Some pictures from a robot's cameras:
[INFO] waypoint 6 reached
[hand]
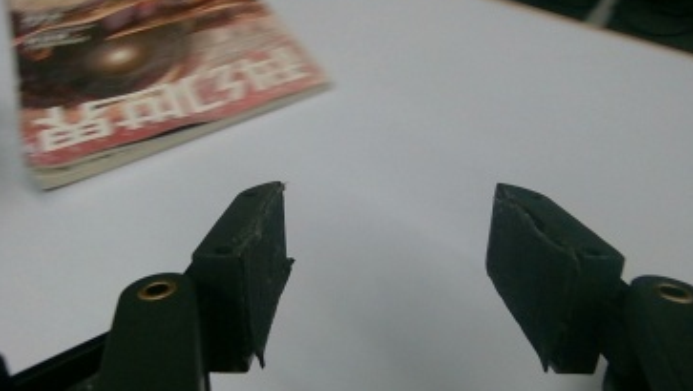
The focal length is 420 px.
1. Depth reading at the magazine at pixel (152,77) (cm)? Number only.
30.9
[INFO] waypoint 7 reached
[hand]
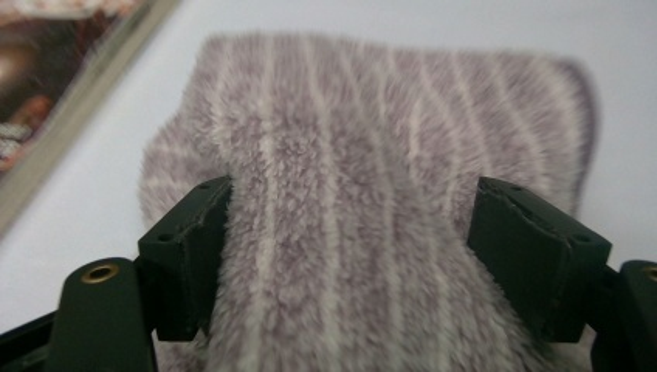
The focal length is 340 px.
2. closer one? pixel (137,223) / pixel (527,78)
pixel (137,223)
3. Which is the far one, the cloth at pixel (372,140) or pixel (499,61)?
pixel (499,61)
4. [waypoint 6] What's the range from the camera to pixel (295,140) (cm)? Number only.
27.0
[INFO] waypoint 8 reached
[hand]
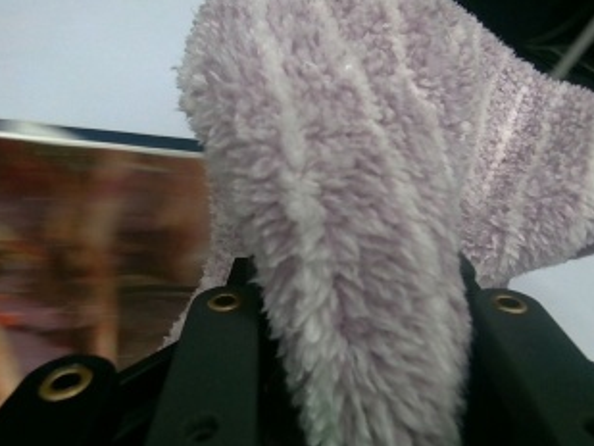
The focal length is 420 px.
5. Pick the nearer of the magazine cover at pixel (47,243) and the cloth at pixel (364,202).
cloth
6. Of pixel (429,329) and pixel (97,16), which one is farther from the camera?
pixel (97,16)
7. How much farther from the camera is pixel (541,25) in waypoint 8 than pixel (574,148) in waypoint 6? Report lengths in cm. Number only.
114.8
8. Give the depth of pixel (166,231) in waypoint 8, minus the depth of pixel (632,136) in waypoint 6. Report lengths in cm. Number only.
-3.6
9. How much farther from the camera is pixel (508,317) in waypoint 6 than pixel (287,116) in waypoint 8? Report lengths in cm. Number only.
12.1
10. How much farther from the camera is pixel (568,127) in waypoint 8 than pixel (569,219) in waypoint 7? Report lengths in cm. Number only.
5.5
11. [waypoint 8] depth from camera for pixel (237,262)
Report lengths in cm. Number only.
9.4
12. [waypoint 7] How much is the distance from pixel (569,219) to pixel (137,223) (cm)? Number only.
13.8
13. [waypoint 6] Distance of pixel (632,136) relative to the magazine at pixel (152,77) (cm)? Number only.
34.1
